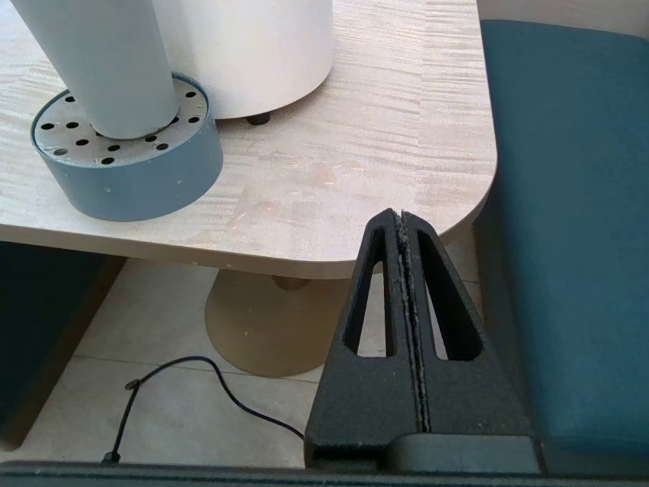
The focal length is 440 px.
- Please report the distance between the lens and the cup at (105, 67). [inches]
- approximately 10.4 in
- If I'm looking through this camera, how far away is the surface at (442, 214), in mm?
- approximately 314 mm
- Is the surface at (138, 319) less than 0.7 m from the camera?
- no
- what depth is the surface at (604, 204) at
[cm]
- approximately 72.0 cm
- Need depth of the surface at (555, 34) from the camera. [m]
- approximately 1.131 m
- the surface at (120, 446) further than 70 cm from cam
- yes
